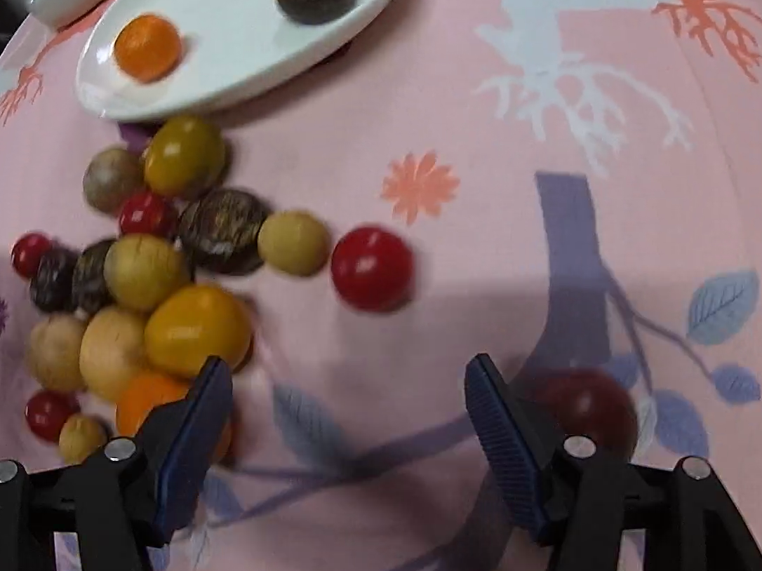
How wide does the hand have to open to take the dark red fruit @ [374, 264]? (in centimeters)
3.0 cm
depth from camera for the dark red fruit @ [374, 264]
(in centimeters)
14.9 cm
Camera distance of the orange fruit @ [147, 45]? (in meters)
0.228 m
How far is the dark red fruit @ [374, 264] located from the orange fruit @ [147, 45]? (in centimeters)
20.7 cm
